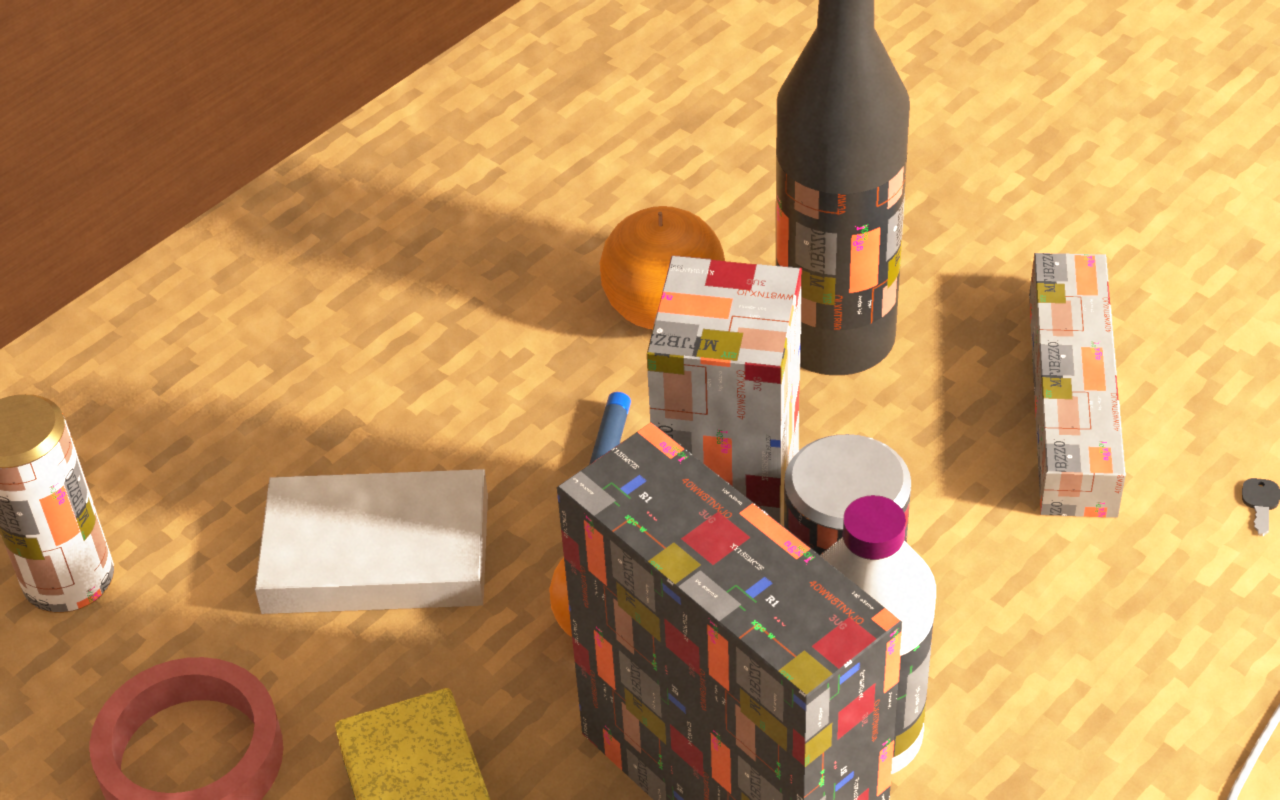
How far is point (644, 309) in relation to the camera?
1.378m

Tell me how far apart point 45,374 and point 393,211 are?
25.4 cm

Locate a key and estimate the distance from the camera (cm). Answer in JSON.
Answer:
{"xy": [1261, 501], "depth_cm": 129.8}

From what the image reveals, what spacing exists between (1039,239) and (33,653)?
0.682 m

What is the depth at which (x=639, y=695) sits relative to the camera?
1117mm

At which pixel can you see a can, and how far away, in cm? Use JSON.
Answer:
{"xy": [48, 509], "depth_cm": 121.5}

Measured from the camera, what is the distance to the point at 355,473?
4.414 feet

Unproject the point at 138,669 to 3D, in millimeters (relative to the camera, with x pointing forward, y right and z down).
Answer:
(1252, -281, 151)

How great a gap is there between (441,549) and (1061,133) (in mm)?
549

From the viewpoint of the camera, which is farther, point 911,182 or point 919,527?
point 911,182

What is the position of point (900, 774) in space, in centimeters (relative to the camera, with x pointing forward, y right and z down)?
(118.4, 13.8, 19.8)

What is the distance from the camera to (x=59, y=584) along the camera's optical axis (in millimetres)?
1258

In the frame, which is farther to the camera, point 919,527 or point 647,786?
point 919,527

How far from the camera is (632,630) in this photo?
1081mm

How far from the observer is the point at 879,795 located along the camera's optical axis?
109.1cm

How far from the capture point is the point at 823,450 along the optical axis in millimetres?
1180

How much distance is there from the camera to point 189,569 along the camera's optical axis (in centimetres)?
129.9

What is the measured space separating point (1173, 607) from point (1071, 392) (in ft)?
0.470
